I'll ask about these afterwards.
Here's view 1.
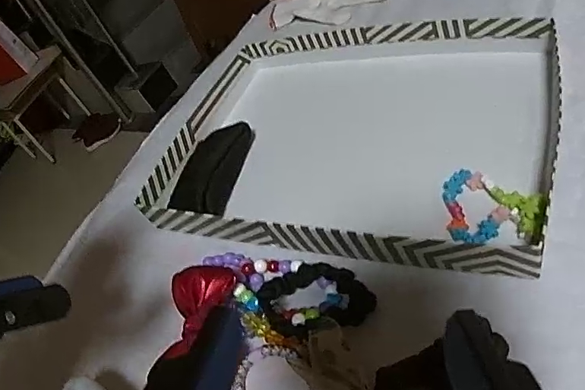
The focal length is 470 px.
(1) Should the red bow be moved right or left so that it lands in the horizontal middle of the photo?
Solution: right
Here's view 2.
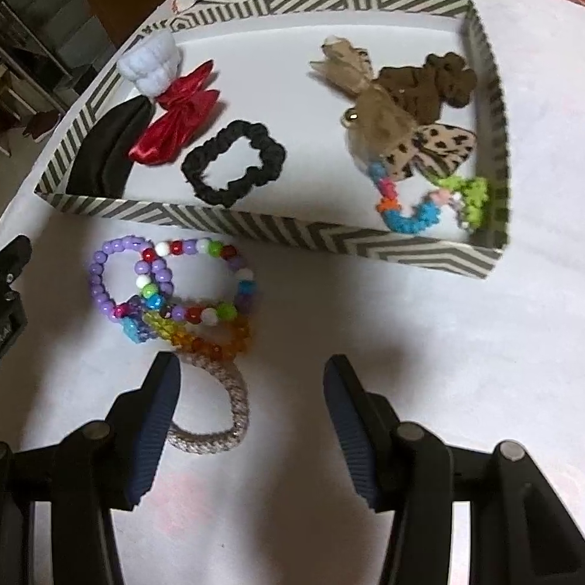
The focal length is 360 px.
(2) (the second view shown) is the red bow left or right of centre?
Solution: left
